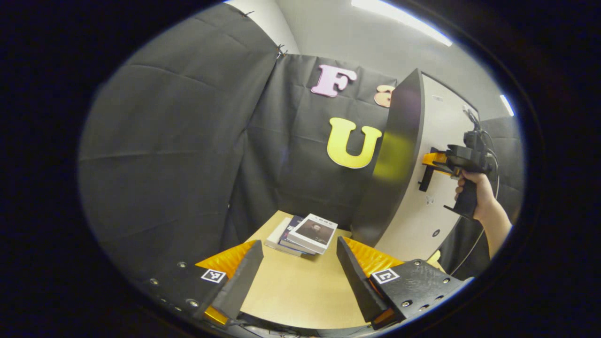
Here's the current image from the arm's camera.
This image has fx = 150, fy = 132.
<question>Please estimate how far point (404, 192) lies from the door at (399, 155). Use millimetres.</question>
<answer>212mm</answer>
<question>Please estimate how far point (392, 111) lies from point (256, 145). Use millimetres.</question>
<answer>1035mm</answer>
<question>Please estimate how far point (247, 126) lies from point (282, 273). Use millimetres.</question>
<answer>1177mm</answer>
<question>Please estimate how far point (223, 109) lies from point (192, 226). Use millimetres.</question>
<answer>935mm</answer>
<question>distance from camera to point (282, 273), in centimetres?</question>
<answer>52.8cm</answer>
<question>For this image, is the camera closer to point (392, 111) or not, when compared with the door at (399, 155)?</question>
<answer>Nope</answer>
